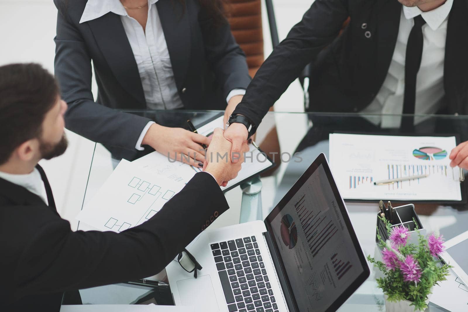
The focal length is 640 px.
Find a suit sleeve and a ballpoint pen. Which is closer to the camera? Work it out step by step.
Suit sleeve: at (120, 248), depth ≈ 123.4 cm
Ballpoint pen: at (399, 179), depth ≈ 149.6 cm
Comparison: 123.4 < 149.6
Closer to the camera: suit sleeve
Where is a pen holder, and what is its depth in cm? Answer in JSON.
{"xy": [403, 220], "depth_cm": 133.2}
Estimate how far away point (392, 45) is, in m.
1.736
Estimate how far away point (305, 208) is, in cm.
128.6
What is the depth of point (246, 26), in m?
2.077
